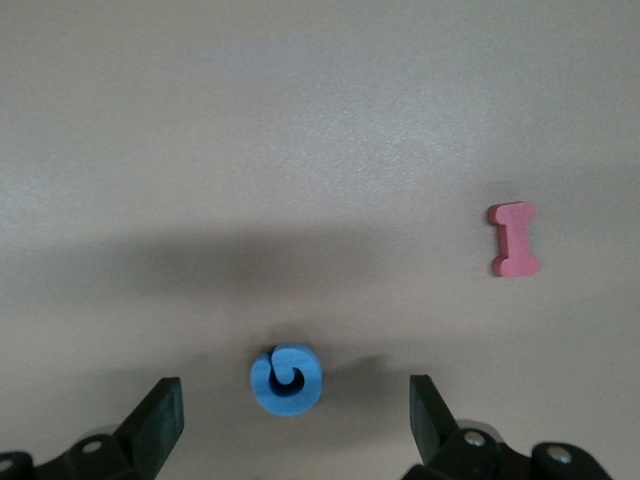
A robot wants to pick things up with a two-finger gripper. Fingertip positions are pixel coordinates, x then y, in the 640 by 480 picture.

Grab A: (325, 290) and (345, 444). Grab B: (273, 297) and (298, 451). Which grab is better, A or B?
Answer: B

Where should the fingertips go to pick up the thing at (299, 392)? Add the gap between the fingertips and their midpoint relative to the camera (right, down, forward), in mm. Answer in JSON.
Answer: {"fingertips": [[228, 366], [345, 385]], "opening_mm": 54, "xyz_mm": [-16, 61, 174]}

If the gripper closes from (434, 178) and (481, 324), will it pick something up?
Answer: No

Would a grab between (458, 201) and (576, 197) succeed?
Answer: No

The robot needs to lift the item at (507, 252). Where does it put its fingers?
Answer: [[498, 309], [529, 165]]

